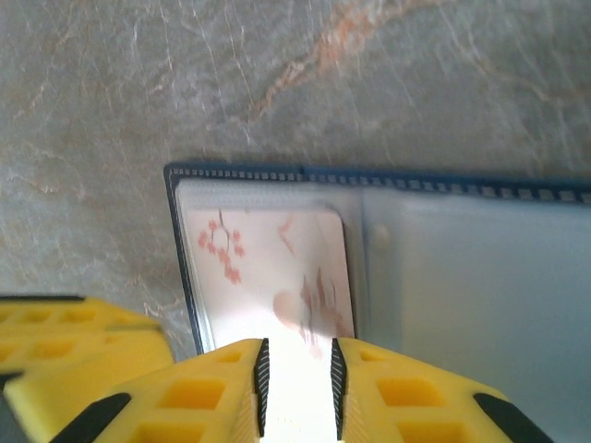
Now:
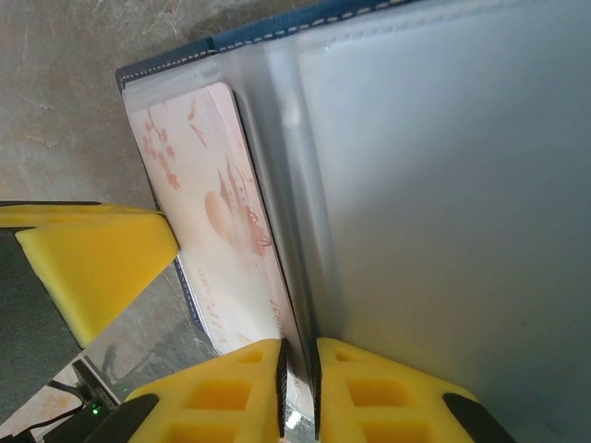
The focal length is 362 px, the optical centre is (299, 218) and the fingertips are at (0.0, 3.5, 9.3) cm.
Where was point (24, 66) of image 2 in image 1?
[30, 112]
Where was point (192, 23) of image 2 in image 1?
[270, 137]
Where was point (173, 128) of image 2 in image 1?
[251, 233]
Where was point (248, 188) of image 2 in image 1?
[339, 296]
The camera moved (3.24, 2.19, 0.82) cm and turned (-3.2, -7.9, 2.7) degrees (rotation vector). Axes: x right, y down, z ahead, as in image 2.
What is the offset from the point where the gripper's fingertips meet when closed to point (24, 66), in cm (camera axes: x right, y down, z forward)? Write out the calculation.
Same point in image 1: (30, 112)
Lens distortion: small
Corrected for the turn = (30, 112) rotated by (3.2, 7.9, -2.7) degrees = (93, 111)
Parallax in x = 93 − 24 = 69 px
Pixels from centre = 93 − 299 = -206 px
Depth = (focal length × move right − pixels from centre × move ahead) ÷ parallax = (362 × 3.24 − (-206) × 0.82) ÷ 69 = (1172.88 − (-168.92)) ÷ 69 = 1341.8 ÷ 69 = 19.4 cm
Right of the camera ≈ -14.9 cm
Down from the camera ≈ -8.2 cm
Offset = (right, down, depth) − fingertips = (-14.9, -8.2, 19.4) − (0.0, 3.5, 9.3) = (-14.9, -11.7, 10.1) cm
Would the fingertips close on that exact spot? no
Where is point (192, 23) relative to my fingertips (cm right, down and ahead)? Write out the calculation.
Same point in image 1: (270, 137)
Lens distortion: small
Corrected for the turn = (270, 137) rotated by (3.2, 7.9, -2.7) degrees = (316, 116)
Parallax in x = 316 − 192 = 124 px
Pixels from centre = 316 − 299 = 17 px
Depth = (focal length × move right − pixels from centre × move ahead) ÷ parallax = (362 × 3.24 − 17 × 0.82) ÷ 124 = (1172.88 − 13.94) ÷ 124 = 1158.94 ÷ 124 = 9.3 cm
Right of the camera = (x − centre x) × depth ÷ focal length = (192 − 299) × 9.3 ÷ 362 = -2.7 cm
Down from the camera = (y − centre y) × depth ÷ focal length = (23 − 218) × 9.3 ÷ 362 = -5.0 cm
Offset = (right, down, depth) − fingertips = (-2.7, -5.0, 9.3) − (0.0, 3.5, 9.3) = (-2.7, -8.5, 0.0) cm
Would the fingertips close on that exact spot? no
